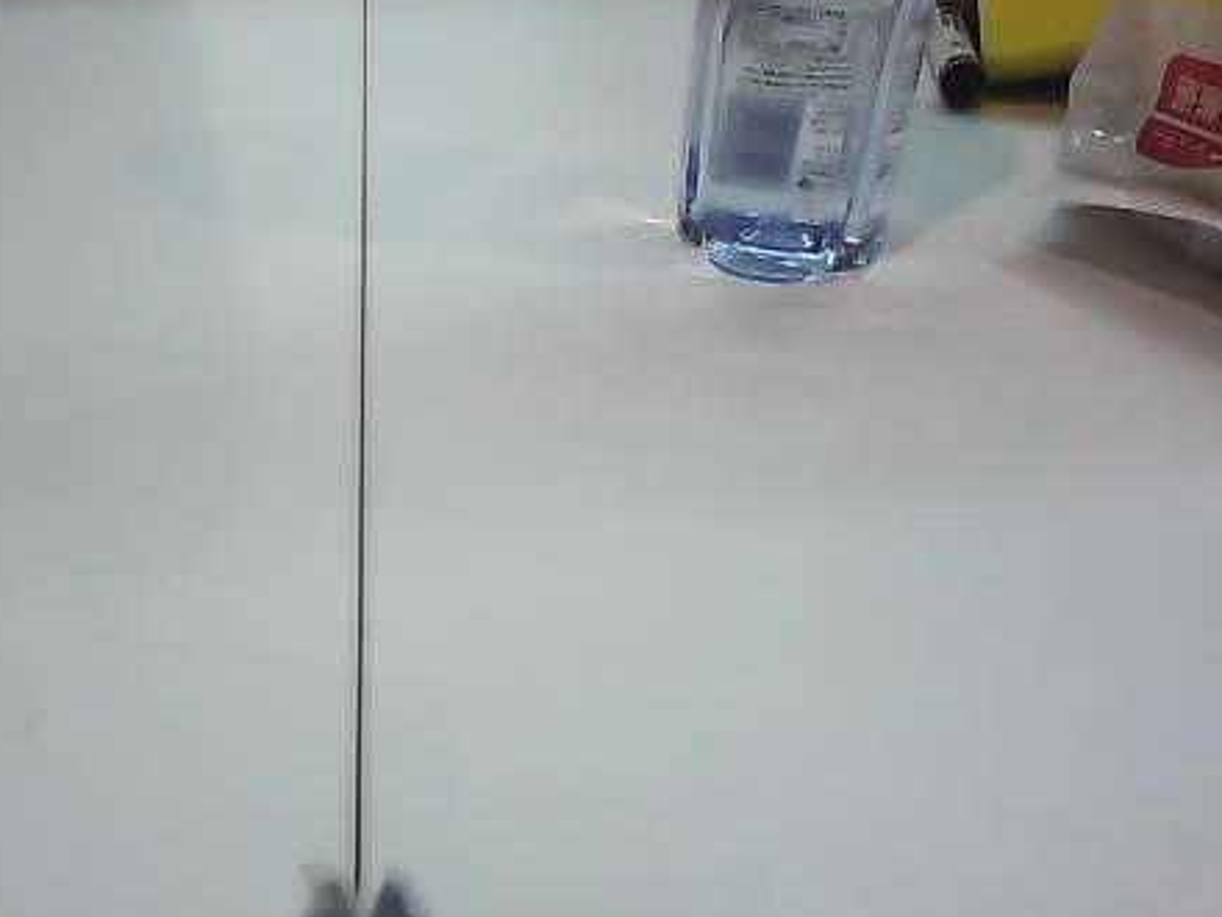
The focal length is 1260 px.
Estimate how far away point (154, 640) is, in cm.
26.4
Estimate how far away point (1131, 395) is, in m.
0.329
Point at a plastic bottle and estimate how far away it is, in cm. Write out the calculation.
Pixel: (817, 15)
Opposite edges: (698, 1), (930, 23)
Apparent span = sqrt((930 - 698)**2 + (23 - 1)**2) = 233 px
True span ~ 6.0 cm
Depth = focal length * true span / apparent span = 1260 * 6.0 / 233 = 32.4 cm
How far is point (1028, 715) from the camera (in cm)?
25.0
